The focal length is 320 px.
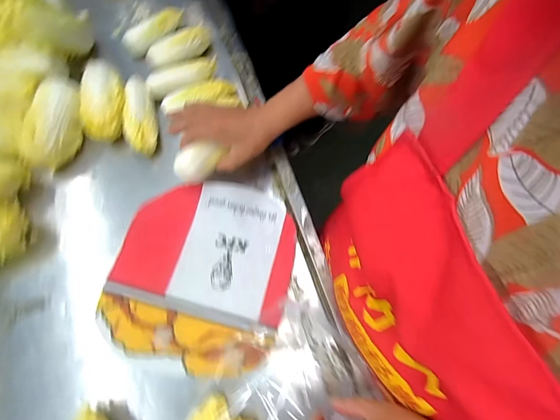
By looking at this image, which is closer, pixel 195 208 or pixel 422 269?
pixel 422 269

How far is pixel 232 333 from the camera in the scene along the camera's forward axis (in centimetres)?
42.7

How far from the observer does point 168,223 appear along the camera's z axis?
478 mm

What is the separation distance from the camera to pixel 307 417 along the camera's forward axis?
0.367 meters

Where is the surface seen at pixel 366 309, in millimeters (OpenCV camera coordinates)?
(81, 93, 298)

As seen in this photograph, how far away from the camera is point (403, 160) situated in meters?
0.204

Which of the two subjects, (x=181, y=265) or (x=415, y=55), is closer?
(x=415, y=55)

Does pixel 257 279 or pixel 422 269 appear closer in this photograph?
pixel 422 269

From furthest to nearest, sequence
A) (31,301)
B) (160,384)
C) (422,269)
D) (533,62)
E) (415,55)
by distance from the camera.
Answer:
(31,301), (160,384), (415,55), (422,269), (533,62)

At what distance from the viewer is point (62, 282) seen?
46.5 cm

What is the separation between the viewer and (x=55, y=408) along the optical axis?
41.2cm

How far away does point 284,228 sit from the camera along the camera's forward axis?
484mm

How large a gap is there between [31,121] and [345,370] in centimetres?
57.2

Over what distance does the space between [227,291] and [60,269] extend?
9.98 inches

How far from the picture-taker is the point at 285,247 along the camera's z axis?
0.475 meters

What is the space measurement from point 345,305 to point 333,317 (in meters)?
0.111

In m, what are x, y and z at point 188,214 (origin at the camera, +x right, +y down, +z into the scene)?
(-0.137, 0.006, 0.480)

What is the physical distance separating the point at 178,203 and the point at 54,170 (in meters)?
0.221

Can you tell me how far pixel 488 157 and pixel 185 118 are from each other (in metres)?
0.397

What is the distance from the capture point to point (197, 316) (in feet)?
1.433

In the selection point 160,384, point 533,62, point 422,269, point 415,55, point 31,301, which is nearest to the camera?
point 533,62

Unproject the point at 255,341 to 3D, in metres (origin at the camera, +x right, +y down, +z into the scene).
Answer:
(-0.032, 0.174, 0.422)

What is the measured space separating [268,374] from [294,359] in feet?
0.127
